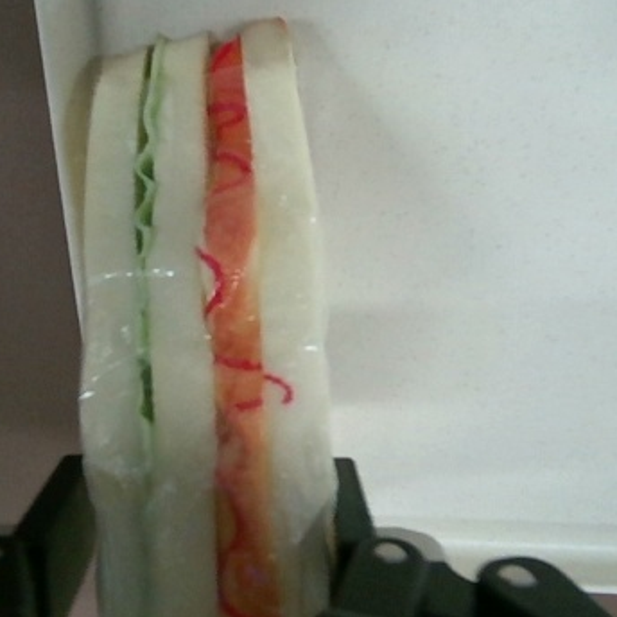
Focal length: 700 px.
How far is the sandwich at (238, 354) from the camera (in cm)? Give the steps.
True span ≈ 4.8 cm
Endpoints: (82, 363), (326, 349)
Apparent span = sqrt((326 - 82)^2 + (363 - 349)^2) = 244 px
Distance from the camera = focal length * true span / apparent span = 700 * 4.8 / 244 = 13.8 cm
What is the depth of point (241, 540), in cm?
12.7
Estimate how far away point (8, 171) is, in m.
0.193
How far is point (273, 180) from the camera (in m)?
0.146
